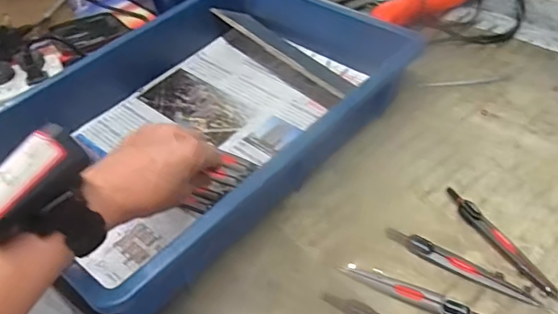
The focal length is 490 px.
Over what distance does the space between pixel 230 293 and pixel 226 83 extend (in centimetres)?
29.7

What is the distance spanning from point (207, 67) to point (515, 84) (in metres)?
0.387

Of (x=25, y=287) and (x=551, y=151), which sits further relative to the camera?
(x=551, y=151)

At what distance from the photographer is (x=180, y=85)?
624 millimetres

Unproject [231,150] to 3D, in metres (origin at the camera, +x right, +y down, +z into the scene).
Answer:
(-0.053, -0.007, 0.537)

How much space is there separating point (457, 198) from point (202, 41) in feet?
1.292

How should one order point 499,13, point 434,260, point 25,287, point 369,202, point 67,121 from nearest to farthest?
point 25,287 → point 434,260 → point 369,202 → point 67,121 → point 499,13

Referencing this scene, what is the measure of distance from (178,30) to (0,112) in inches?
9.49

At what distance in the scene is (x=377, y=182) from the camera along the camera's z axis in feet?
1.640

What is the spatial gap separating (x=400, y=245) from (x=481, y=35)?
367 millimetres

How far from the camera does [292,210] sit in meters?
0.480

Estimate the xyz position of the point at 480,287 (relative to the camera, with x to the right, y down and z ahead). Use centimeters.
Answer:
(17.0, 11.1, 41.8)

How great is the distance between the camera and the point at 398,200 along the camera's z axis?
0.484m

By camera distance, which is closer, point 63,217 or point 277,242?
point 63,217

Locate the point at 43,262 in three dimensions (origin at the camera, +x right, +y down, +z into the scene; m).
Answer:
(-0.145, 0.065, 0.295)

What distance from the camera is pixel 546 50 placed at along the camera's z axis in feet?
2.117

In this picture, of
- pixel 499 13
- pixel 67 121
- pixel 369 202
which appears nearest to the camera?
pixel 369 202

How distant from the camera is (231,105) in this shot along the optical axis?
59.6 cm

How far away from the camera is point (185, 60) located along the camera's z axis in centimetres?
65.8

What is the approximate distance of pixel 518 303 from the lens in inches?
15.99

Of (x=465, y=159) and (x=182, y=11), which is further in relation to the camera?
(x=182, y=11)

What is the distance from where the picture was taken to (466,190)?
0.494m

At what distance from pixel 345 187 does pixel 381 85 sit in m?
0.112
